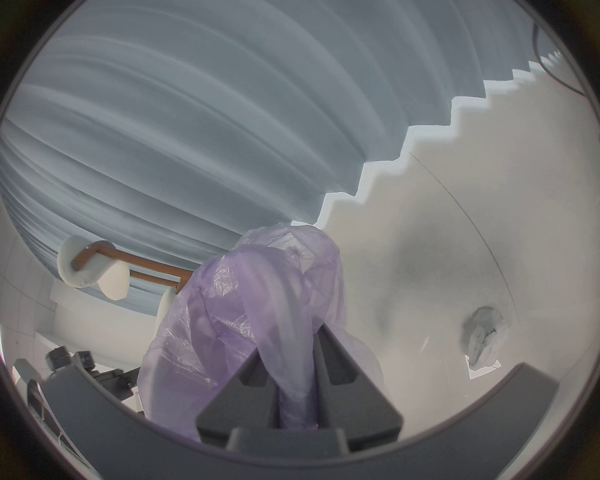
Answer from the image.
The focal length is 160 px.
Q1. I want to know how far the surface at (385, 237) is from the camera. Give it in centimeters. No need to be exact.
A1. 43 cm

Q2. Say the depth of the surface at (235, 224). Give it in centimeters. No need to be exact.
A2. 59 cm

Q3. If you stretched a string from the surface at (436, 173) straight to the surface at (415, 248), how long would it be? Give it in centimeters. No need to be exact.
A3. 23 cm

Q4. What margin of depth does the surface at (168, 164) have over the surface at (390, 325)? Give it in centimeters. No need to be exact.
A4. 8 cm

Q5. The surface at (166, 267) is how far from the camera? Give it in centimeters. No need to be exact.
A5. 39 cm

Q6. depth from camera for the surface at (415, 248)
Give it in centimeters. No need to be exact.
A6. 35 cm

